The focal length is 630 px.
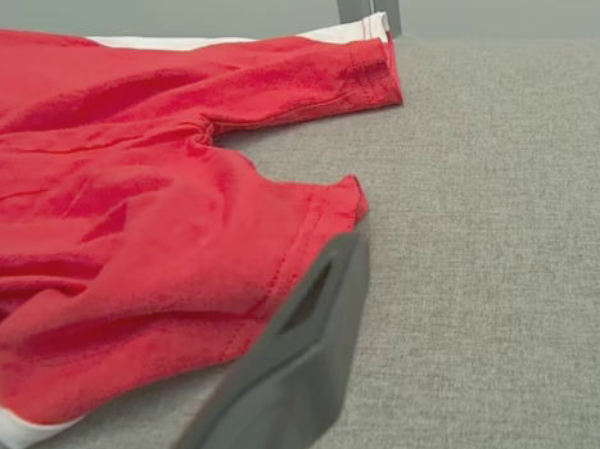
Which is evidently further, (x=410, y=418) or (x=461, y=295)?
(x=461, y=295)

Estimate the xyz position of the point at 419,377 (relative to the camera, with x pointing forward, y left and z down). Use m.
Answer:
(0.205, -0.038, 0.050)

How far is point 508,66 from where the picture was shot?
0.375 metres

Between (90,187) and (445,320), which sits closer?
(445,320)

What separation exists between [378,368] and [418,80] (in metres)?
0.210

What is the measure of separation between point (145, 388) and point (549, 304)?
0.453 feet

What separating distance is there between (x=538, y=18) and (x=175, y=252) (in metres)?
0.624

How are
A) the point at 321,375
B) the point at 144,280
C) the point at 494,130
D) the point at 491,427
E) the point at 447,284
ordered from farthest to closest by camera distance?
the point at 494,130 → the point at 447,284 → the point at 144,280 → the point at 491,427 → the point at 321,375

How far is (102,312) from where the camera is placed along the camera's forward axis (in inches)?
8.24

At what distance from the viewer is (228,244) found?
21.4 cm

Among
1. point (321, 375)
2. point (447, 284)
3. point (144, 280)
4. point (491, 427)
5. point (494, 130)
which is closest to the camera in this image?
point (321, 375)

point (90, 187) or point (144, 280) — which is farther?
point (90, 187)

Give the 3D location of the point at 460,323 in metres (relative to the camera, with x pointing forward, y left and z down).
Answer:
(0.217, -0.055, 0.035)

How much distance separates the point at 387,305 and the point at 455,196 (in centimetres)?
6.7

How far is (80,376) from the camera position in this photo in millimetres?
212

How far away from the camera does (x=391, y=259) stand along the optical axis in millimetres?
248

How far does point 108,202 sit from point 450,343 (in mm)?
140

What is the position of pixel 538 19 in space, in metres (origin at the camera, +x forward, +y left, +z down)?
(0.695, -0.275, -0.242)

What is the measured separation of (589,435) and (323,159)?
179mm

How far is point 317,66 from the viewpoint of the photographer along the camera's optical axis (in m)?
0.333

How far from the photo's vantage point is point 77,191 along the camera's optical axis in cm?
27.5

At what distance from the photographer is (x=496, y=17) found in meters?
0.711

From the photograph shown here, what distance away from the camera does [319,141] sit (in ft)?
1.064
